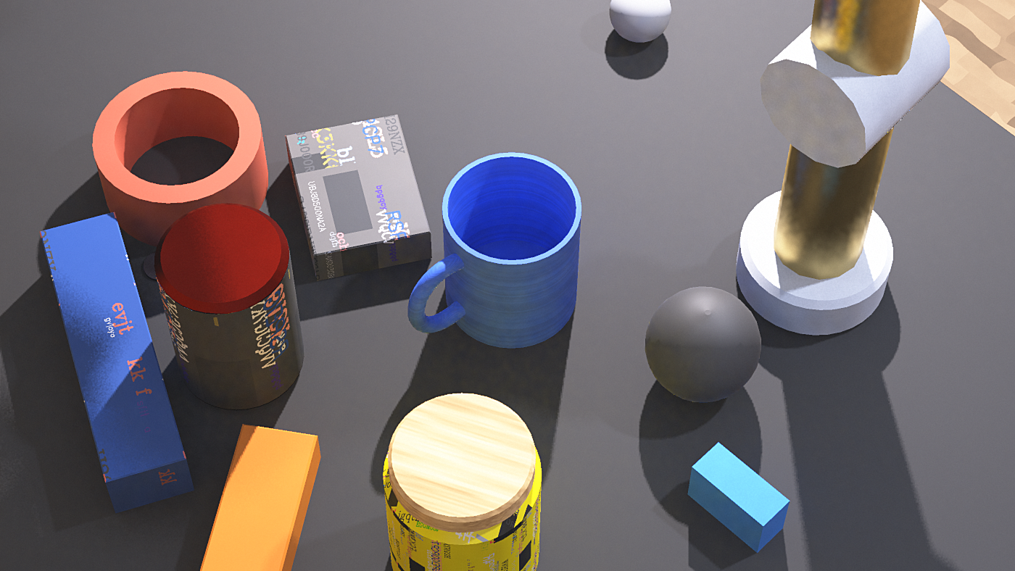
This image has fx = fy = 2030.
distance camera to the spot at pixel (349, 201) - 1.23 metres.
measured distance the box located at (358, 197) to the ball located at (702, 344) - 0.24 metres.
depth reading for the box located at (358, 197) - 1.23 metres.
